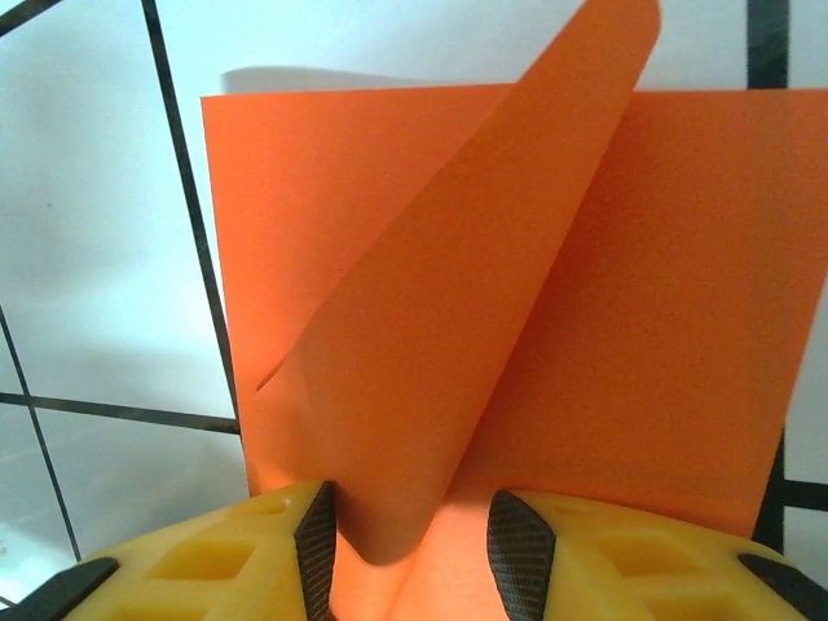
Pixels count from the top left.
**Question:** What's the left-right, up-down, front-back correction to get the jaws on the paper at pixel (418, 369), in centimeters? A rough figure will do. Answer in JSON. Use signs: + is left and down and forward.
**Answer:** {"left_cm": 0, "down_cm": -3, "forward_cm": 0}

